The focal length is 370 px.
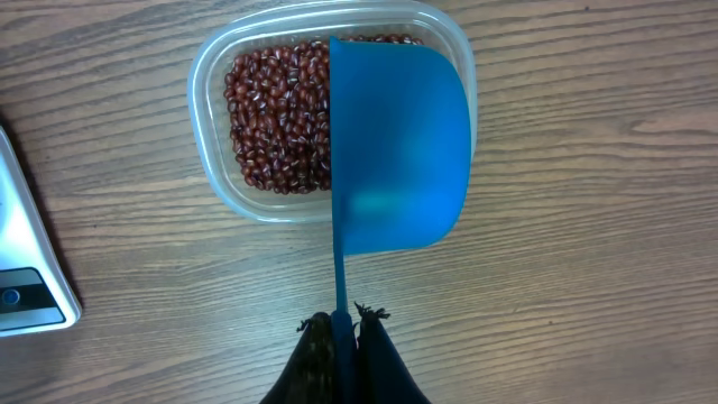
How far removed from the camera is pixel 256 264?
306 mm

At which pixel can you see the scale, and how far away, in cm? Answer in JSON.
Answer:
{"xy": [24, 268], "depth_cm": 26.7}

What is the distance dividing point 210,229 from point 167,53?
5.23 inches

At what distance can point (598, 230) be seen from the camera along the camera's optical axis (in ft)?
1.079

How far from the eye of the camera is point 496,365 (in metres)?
0.367

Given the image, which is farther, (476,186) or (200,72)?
(476,186)

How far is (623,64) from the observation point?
0.928 feet

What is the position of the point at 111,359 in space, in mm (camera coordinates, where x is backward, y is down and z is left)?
(-322, 143, 218)

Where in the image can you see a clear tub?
(208,80)

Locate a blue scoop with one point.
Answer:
(398,146)

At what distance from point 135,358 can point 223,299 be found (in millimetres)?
102

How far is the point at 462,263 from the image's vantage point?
326 millimetres

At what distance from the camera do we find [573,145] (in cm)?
30.0

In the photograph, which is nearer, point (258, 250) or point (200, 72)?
point (200, 72)

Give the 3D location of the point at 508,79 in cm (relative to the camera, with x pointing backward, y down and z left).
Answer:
(-27.7, -9.3, -11.7)

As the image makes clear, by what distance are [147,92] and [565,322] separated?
1.380 feet

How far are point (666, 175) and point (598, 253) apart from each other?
0.088m

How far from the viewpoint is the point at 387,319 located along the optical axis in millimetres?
336

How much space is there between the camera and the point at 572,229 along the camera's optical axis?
32.6cm

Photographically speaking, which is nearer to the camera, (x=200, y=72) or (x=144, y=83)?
(x=200, y=72)
